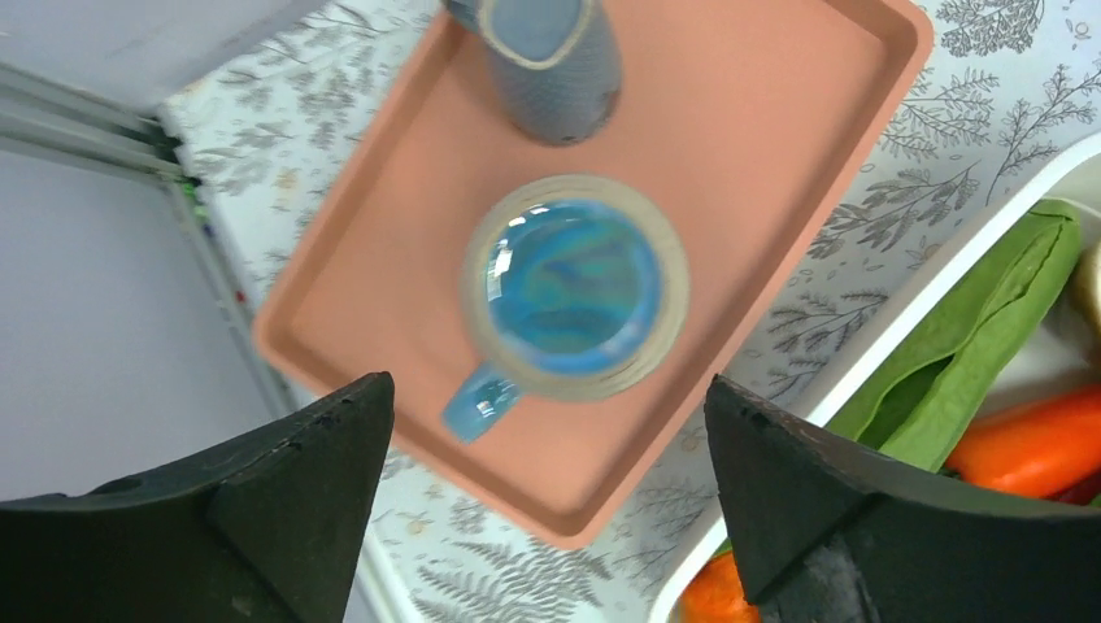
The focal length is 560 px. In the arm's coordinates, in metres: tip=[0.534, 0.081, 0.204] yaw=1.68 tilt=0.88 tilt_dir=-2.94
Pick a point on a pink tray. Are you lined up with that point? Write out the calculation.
Pink tray: at (766, 83)
Going straight down, the gripper lands at: (562, 370)
Error right in the picture ≈ 0.101 m
Error up in the picture ≈ 0.146 m
Picture right, in the arm's axes = (cos(yaw), sin(yaw)) = (cos(1.68), sin(1.68)) = (-0.109, 0.994)
Picture up, in the arm's axes = (-sin(yaw), cos(yaw)) = (-0.994, -0.109)
Move = error right × picture right + error up × picture up = 0.101 × (-0.109, 0.994) + 0.146 × (-0.994, -0.109) = (-0.156, 0.084) m
Target = tip + move = (0.534, 0.081) + (-0.156, 0.084) = (0.378, 0.165) m
Length of the move = √((-0.156)² + 0.084²) = 0.177 m
Lined up (within 0.02 m)? 0.177 ≥ 0.02, so no
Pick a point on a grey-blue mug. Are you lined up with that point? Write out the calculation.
Grey-blue mug: at (552, 48)
Going straight down, the gripper lands at: (562, 370)
Error right in the picture ≈ -0.006 m
Error up in the picture ≈ 0.126 m
Picture right, in the arm's axes = (cos(yaw), sin(yaw)) = (cos(1.68), sin(1.68)) = (-0.109, 0.994)
Picture up, in the arm's axes = (-sin(yaw), cos(yaw)) = (-0.994, -0.109)
Move = error right × picture right + error up × picture up = -0.006 × (-0.109, 0.994) + 0.126 × (-0.994, -0.109) = (-0.125, -0.020) m
Target = tip + move = (0.534, 0.081) + (-0.125, -0.020) = (0.409, 0.061) m
Length of the move = √((-0.125)² + (-0.020)²) = 0.127 m
Lined up (within 0.02 m)? 0.127 ≥ 0.02, so no
